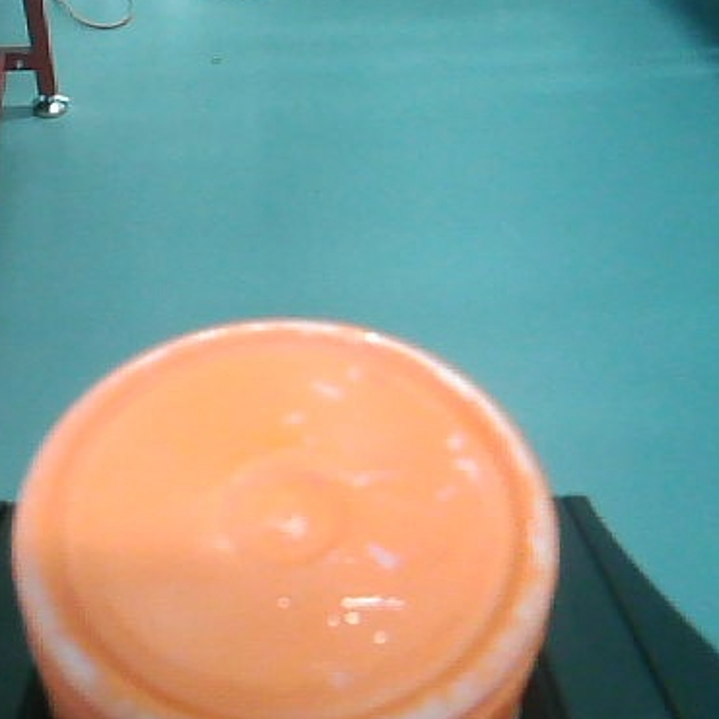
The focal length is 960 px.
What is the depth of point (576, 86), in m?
2.200
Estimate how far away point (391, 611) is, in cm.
8.7
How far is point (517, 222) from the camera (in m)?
1.840
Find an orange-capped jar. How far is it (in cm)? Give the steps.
Position in the image: (286, 484)
Edges: (12, 558), (556, 558)
Span in the image = 556 - 12 = 544 px
Actual span ≈ 5.0 cm
Distance = focal length × actual span / span in the image = 960 × 5.0 / 544 = 8.8 cm
